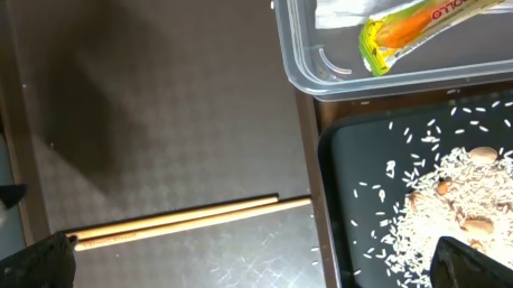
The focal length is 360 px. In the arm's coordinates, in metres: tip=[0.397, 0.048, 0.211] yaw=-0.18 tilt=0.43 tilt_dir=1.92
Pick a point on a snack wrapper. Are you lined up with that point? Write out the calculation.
Snack wrapper: pixel (403, 26)
Going straight down, the gripper lands at: (307, 163)
Offset right in the image ≈ 0.069 m
Offset up in the image ≈ 0.102 m
Image right, in the arm's axes = (cos(yaw), sin(yaw)) = (cos(-0.18), sin(-0.18)) = (0.984, -0.179)
Image up, in the arm's axes = (-sin(yaw), cos(yaw)) = (0.179, 0.984)
Move = offset right · image right + offset up · image up = 0.069 · (0.984, -0.179) + 0.102 · (0.179, 0.984) = (0.086, 0.088) m
Target = tip + move = (0.397, 0.048) + (0.086, 0.088) = (0.483, 0.136) m
Length of the move = √(0.086² + 0.088²) = 0.123 m
Lined up (within 0.02 m)? 0.123 ≥ 0.02, so no
